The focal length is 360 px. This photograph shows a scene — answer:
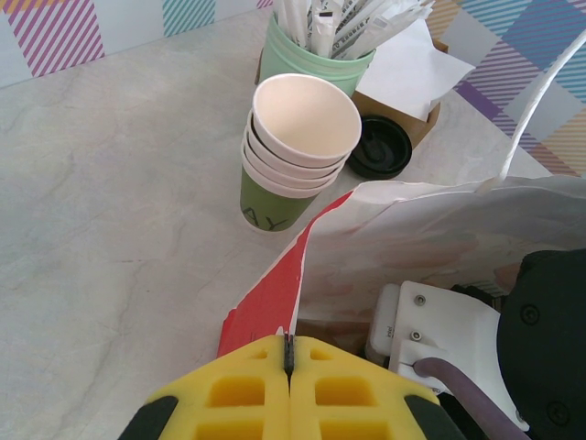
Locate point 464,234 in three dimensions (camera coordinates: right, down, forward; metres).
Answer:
(0.089, 0.007, 0.179)

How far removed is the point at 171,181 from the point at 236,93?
166mm

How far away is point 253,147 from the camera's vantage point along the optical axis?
0.29m

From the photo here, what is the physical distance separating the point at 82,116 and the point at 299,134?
0.26m

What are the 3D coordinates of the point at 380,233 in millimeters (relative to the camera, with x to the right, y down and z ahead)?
(45, 6, 174)

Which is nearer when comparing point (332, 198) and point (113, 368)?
point (113, 368)

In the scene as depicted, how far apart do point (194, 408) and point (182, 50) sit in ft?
1.74

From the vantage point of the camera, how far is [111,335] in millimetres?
311

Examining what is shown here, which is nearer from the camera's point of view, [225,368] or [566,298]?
[225,368]

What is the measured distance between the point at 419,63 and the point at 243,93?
28.6 centimetres

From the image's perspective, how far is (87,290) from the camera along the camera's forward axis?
32.3 centimetres

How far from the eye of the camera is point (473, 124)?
0.59 meters

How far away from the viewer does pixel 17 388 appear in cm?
27.7

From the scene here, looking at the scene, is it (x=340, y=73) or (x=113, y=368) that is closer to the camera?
(x=113, y=368)

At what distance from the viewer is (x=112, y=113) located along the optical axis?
0.42 m

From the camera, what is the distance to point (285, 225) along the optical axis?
37.7 centimetres

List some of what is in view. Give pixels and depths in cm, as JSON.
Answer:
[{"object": "loose black lid", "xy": [380, 147], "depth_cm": 47.9}]

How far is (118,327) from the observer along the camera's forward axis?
31.5cm
